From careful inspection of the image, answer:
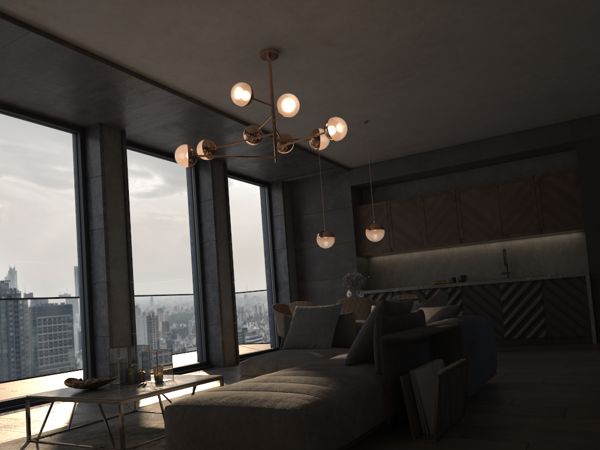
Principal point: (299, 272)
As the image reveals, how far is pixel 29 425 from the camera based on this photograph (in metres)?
3.43

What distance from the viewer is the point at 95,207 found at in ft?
19.1

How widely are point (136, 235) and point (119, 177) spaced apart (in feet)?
2.65

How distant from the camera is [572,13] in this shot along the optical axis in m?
4.34

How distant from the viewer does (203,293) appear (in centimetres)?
745

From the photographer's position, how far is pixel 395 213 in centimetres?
853

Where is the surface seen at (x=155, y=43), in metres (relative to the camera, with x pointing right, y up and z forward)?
(-1.21, 1.92, 4.33)

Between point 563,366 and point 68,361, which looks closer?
point 563,366

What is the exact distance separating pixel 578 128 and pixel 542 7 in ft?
11.1

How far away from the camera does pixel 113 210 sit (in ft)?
19.5

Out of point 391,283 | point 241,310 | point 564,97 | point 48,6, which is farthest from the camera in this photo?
point 391,283

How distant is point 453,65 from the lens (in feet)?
16.9

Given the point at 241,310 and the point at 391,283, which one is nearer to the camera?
the point at 241,310

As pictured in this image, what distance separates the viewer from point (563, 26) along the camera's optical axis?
4.55 metres

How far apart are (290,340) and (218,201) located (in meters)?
3.39

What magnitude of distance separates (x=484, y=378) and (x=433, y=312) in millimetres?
640

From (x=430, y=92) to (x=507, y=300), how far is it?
3294 millimetres

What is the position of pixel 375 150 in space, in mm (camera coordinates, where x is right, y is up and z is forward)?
(1155, 1859, 7874)

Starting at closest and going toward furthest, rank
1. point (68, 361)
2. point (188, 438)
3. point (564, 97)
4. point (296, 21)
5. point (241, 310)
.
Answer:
point (188, 438) < point (296, 21) < point (68, 361) < point (564, 97) < point (241, 310)

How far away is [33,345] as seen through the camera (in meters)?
5.24

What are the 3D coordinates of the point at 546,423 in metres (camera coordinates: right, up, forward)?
(1.43, -0.87, 2.99)

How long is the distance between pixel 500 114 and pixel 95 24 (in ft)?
16.3

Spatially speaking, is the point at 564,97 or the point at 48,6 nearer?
the point at 48,6
